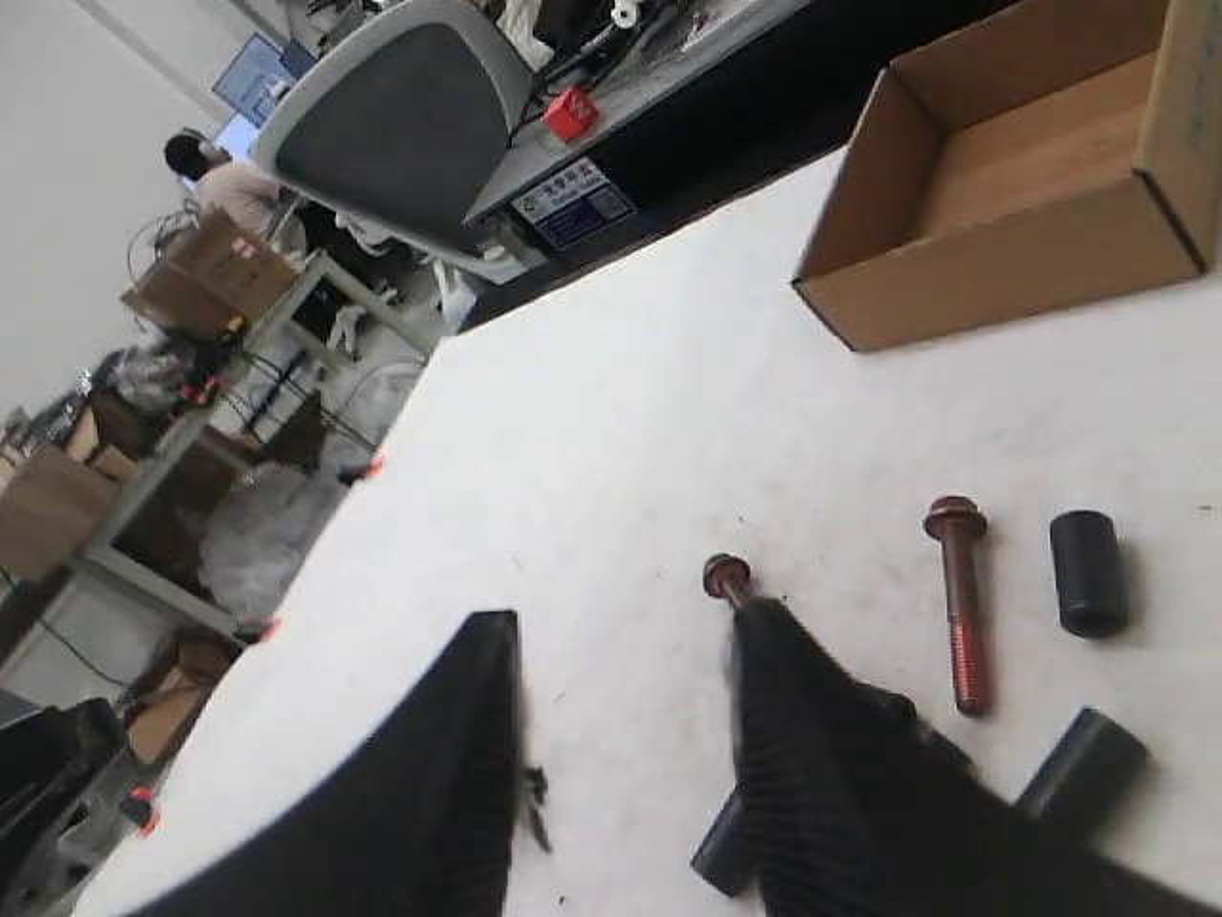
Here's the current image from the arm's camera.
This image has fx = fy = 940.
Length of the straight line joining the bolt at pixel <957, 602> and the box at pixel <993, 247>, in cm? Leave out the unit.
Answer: 14.7
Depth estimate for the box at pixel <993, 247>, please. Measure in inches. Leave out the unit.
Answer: 14.7
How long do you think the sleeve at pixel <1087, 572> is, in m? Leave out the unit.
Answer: 0.040
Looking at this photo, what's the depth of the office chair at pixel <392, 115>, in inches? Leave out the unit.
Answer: 45.9
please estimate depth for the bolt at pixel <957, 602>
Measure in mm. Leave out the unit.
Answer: 315
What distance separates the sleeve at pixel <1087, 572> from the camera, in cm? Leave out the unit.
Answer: 28.1
